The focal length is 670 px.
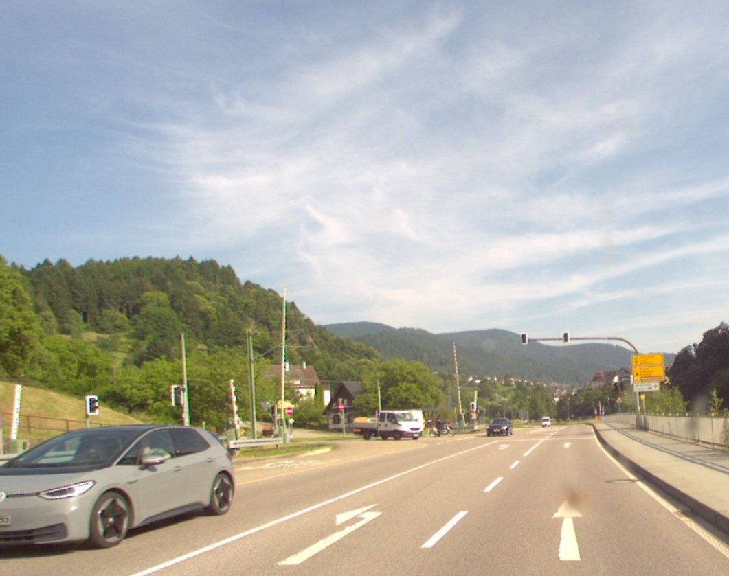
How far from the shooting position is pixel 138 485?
993 cm

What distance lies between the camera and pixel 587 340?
44.9 metres

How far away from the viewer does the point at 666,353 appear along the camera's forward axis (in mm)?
42405

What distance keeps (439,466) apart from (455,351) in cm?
4523

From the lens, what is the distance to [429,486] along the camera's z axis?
49.0ft

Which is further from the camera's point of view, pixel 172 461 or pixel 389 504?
pixel 389 504

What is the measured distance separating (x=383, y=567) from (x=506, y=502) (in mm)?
5158

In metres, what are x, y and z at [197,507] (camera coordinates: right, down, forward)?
(-2.48, 3.40, 11.14)

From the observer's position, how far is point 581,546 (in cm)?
709

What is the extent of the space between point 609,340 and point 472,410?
24.3 m

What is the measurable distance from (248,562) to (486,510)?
4.32 metres

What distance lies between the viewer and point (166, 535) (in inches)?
396

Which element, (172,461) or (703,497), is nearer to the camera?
(703,497)

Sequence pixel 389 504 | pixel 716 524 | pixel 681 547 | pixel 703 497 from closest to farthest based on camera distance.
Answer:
pixel 681 547
pixel 716 524
pixel 703 497
pixel 389 504

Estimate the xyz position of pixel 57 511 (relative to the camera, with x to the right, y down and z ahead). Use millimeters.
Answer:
(-3782, 2920, 9726)

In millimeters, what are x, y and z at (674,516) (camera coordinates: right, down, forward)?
(4412, 3206, 8578)

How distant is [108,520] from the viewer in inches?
373

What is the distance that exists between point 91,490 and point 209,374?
7879cm

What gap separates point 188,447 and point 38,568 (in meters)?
3.60

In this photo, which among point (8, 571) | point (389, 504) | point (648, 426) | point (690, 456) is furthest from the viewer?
point (648, 426)

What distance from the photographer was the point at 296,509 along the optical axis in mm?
12118

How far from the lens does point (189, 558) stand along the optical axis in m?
8.16

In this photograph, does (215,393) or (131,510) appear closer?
(131,510)
